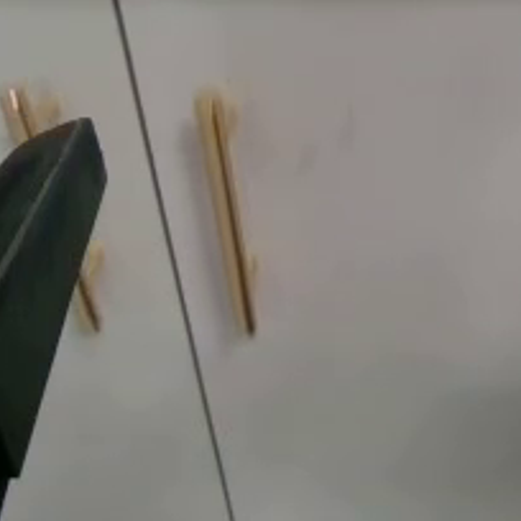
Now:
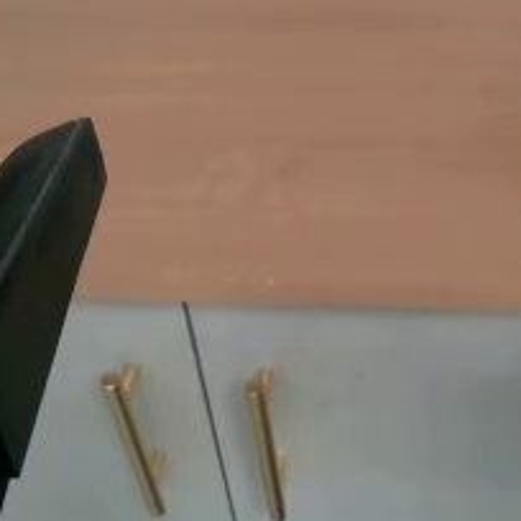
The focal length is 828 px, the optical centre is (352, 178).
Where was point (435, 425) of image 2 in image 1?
[449, 163]
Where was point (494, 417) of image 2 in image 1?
out of view
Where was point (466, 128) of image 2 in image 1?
out of view
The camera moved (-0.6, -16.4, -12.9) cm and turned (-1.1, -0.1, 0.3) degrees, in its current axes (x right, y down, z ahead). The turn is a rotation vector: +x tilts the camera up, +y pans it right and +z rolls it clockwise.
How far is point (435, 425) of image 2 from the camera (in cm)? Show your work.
In image 1: (449, 163)
Lens distortion: small
Corrected for the turn = (449, 163) rotated by (1.1, 0.1, -0.3) degrees = (450, 147)
Disparity in y = 147 - 425 = -278 px
Pixels from centre = 147 - 178 = -31 px
Depth = (focal length * move down - pixels from centre * move ahead) / disparity = (828 * (-16.4) - (-31) * (-12.9)) / (-278) = (-13579.2 - 399.9) / (-278) = -13979.1 / (-278) = 50.3 cm
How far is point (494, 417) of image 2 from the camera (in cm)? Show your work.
In image 1: out of view, so can't triangulate
Estimated depth: about 49.1 cm
